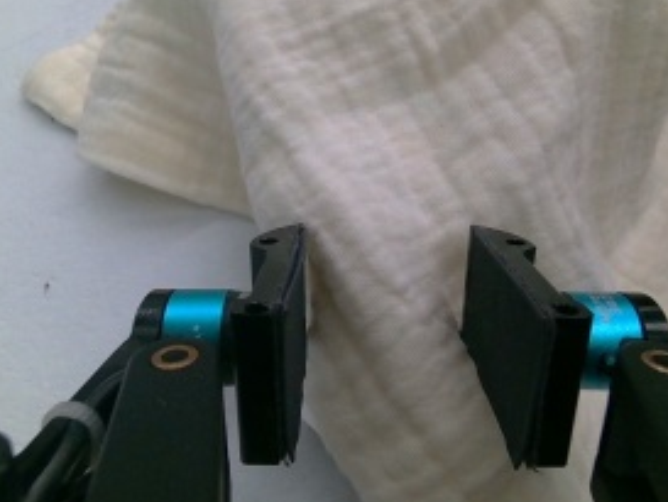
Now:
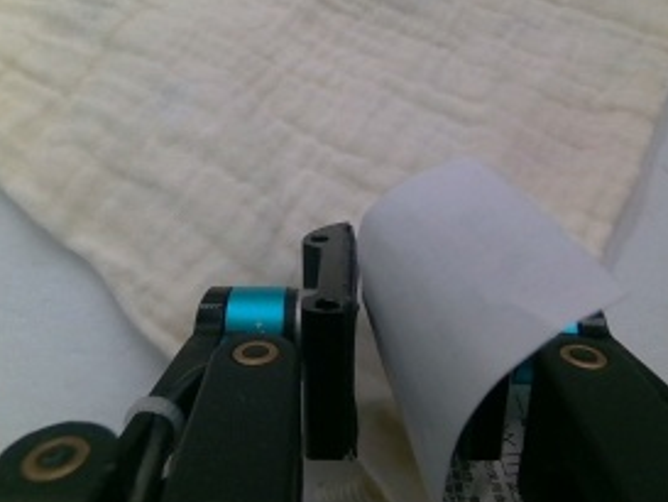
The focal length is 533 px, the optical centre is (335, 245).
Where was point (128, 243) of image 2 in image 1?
hidden
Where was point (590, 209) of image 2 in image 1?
out of view
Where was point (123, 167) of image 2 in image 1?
hidden
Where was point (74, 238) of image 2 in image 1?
hidden
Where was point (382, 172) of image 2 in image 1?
hidden
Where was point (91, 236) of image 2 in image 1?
hidden
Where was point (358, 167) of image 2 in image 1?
hidden
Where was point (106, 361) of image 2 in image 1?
hidden
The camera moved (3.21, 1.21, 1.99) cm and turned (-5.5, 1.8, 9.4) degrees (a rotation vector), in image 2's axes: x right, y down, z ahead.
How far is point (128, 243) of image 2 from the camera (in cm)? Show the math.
In image 1: hidden, so can't triangulate
Depth by eye ≈ 12.5 cm
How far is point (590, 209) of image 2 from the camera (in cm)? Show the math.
In image 1: out of view, so can't triangulate
Depth by eye ≈ 13.0 cm
